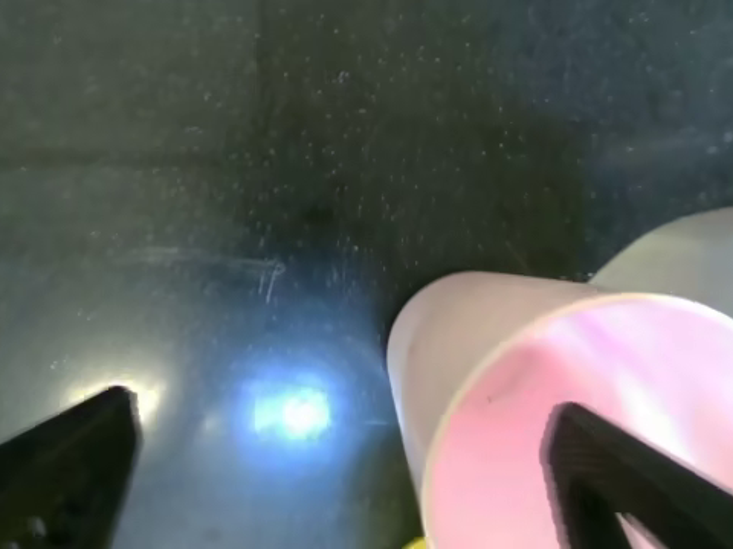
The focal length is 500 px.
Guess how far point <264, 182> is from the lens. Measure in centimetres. about 15.3 centimetres
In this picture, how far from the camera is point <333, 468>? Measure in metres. about 0.175 metres
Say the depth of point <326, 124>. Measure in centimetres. about 15.5 centimetres
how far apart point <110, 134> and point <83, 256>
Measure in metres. about 0.038 metres
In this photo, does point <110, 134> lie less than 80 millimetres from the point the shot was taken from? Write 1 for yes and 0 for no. 0
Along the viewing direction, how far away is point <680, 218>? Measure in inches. about 7.5 inches
